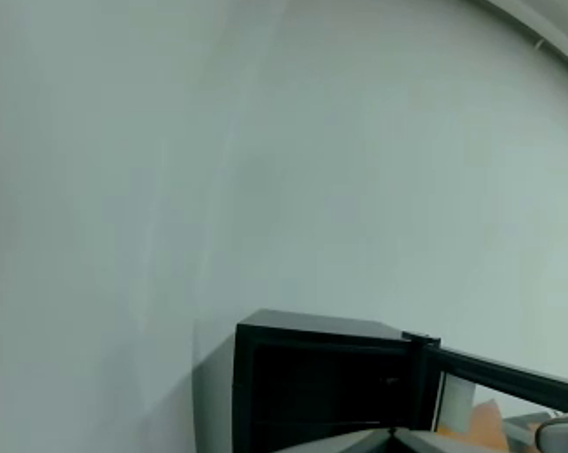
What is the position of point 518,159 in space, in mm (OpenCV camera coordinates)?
(970, -375, 879)

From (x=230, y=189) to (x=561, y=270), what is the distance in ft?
4.685

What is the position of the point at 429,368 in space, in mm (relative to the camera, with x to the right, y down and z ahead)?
(251, 253, 373)

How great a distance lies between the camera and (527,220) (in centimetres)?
81.5

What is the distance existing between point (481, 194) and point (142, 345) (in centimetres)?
126.1

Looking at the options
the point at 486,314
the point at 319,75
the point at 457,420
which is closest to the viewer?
the point at 457,420

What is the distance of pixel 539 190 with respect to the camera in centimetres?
84.4

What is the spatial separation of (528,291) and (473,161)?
0.608 m

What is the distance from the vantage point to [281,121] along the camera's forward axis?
3.023 ft

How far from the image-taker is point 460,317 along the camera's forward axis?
2.440 ft

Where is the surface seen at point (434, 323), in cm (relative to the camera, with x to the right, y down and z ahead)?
(50.2, 31.8, 74.7)

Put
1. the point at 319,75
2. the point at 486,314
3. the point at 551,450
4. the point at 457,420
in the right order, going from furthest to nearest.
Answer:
the point at 319,75 > the point at 486,314 > the point at 457,420 > the point at 551,450

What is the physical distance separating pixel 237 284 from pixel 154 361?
32.8 centimetres

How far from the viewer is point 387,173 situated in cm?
87.2

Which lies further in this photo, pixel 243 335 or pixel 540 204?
pixel 540 204

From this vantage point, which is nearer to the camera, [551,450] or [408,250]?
[551,450]

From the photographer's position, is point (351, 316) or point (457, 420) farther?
point (351, 316)

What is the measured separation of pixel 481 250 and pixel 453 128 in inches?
19.94

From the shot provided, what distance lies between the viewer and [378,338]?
435mm

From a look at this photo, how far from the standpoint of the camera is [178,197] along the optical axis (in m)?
0.811

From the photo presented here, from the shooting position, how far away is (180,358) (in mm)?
710

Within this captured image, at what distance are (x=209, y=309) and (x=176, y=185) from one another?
368 millimetres

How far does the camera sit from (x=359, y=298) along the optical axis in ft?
2.569
